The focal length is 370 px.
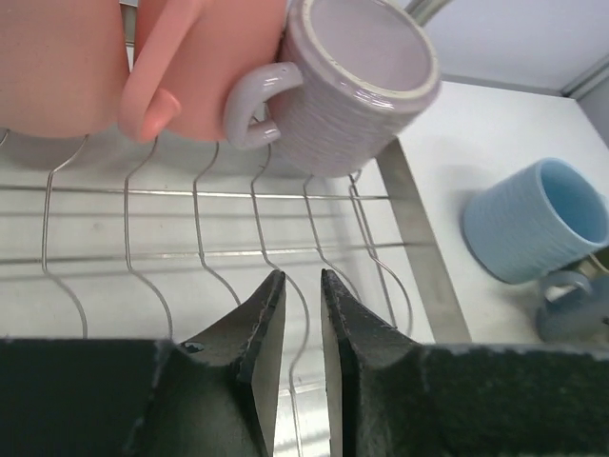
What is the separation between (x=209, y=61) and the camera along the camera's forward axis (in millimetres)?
191

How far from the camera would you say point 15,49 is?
0.527 feet

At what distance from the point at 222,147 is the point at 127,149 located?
0.237ft

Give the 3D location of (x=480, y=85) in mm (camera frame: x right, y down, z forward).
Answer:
(259, -217, 547)

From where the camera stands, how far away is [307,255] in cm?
29.5

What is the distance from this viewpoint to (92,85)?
18.2 cm

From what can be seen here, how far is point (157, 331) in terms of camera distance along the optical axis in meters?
0.228

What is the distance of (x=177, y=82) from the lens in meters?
0.200

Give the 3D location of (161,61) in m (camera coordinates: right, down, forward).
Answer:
(-0.068, -0.081, 0.175)

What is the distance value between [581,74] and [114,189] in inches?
29.93

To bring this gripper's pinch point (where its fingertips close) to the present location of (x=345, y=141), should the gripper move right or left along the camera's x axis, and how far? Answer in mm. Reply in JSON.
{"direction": "right", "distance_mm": 25}

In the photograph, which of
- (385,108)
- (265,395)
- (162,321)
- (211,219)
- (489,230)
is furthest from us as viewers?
(489,230)

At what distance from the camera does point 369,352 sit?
0.233 ft

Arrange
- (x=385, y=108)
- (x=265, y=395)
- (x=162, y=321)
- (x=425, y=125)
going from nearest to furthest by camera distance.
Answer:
1. (x=265, y=395)
2. (x=385, y=108)
3. (x=162, y=321)
4. (x=425, y=125)

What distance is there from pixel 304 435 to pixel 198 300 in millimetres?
110

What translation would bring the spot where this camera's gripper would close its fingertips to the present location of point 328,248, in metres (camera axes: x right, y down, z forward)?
(0.019, -0.004, 0.156)

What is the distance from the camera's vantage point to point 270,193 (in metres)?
0.306

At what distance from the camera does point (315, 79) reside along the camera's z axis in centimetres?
20.1

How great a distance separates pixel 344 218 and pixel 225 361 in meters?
0.271

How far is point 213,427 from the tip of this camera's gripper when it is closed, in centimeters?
9.6

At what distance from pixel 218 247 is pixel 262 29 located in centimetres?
14.5

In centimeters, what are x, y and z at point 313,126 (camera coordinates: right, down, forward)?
(0.5, -6.4, 22.6)

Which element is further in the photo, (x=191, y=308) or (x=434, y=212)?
(x=434, y=212)

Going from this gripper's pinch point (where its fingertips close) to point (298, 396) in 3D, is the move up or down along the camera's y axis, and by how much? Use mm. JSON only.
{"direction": "down", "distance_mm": 90}

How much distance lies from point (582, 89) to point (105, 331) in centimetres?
81.9

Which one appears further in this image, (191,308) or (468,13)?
(468,13)

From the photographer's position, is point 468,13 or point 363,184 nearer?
point 363,184
